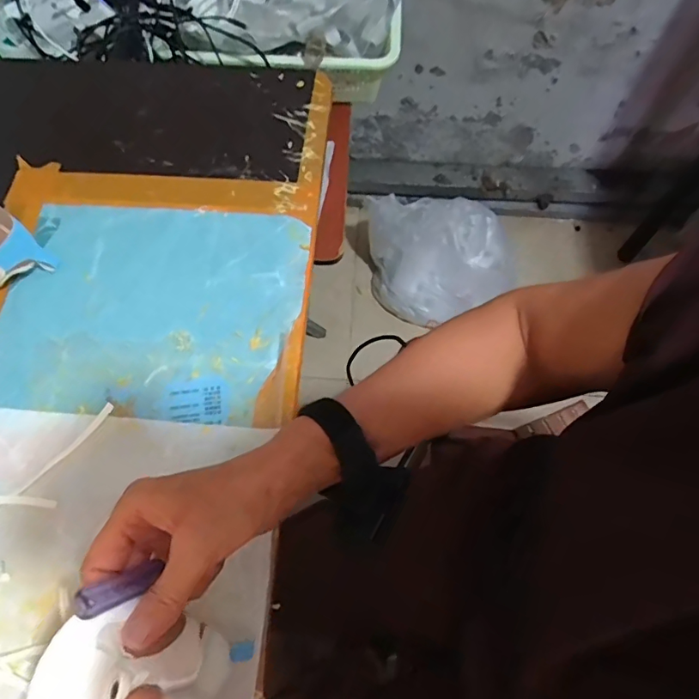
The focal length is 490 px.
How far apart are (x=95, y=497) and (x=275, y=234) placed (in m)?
0.280

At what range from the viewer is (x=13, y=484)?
1.291 ft

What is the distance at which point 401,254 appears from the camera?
1.157m

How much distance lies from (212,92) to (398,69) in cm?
67.2

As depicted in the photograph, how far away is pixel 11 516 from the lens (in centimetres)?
38.4

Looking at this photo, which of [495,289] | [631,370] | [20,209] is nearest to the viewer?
[631,370]

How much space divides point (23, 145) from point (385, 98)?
2.694 ft

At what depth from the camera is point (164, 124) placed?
52.9 cm

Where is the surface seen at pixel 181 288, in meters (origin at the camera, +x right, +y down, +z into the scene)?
(-0.155, -0.056, 0.457)

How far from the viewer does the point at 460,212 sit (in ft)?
3.941

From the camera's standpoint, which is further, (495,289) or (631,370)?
(495,289)

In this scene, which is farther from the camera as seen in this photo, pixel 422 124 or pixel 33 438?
pixel 422 124

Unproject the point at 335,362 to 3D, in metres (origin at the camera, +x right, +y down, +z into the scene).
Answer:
(-0.035, 0.033, 1.218)

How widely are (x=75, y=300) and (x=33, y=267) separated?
5.5 centimetres

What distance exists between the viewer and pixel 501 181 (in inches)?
50.36

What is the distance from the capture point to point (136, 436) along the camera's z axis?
0.406 meters

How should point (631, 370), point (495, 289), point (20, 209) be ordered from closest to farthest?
1. point (631, 370)
2. point (20, 209)
3. point (495, 289)

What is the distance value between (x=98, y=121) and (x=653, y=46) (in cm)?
108.0

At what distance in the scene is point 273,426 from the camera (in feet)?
1.330

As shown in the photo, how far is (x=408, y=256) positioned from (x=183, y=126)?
0.706 m

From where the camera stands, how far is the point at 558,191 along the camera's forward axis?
1.265m

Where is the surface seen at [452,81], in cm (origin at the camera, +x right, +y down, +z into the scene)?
(23.1, -59.8, 110.0)

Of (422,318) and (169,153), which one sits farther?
(422,318)
